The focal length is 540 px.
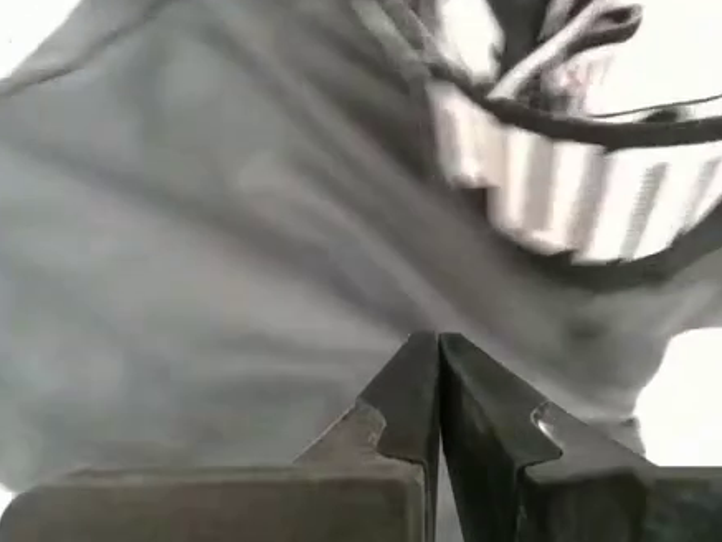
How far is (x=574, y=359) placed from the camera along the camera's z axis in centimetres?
18.3

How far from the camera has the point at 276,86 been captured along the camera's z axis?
0.561 feet

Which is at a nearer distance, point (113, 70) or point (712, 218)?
point (712, 218)

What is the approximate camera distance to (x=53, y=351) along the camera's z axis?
0.458ft

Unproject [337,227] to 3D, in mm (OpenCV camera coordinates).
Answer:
(-7, -14, 170)

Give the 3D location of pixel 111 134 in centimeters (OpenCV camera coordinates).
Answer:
(-7.3, -4.0, 15.9)

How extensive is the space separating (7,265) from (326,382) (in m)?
0.091

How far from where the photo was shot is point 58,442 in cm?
13.5

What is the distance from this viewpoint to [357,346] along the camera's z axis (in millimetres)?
165

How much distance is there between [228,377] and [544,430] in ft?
0.353

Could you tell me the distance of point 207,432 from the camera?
0.151 meters

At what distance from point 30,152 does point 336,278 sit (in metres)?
0.092

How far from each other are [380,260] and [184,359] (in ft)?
0.214

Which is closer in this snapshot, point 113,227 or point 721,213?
point 721,213

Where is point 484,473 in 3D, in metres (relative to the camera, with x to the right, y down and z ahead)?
(0.017, 0.027, 0.071)

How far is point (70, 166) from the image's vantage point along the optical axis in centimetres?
15.4

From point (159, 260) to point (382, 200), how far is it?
7.0cm

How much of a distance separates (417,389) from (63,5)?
16.9cm

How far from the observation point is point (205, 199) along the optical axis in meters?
0.163

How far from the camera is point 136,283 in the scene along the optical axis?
0.151 meters

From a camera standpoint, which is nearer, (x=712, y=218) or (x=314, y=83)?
(x=712, y=218)
